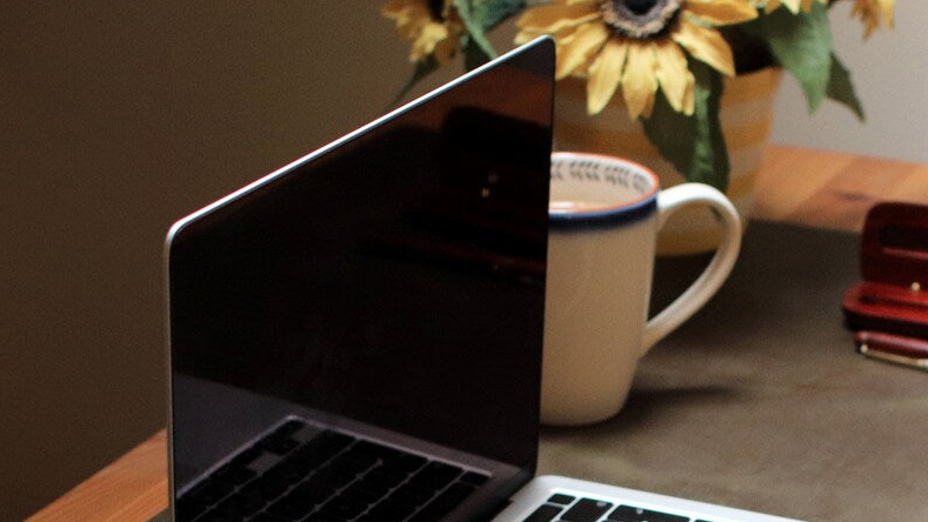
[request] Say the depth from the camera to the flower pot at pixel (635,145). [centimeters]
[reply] ~125.2 centimeters
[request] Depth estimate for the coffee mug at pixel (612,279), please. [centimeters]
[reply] ~112.8 centimeters
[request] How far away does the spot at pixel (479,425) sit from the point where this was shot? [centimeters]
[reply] ~103.6 centimeters
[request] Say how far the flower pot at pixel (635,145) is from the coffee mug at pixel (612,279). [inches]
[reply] ~5.8 inches
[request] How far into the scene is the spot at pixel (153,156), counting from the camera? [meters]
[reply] ~1.283 meters
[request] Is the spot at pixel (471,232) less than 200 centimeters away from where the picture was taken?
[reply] yes
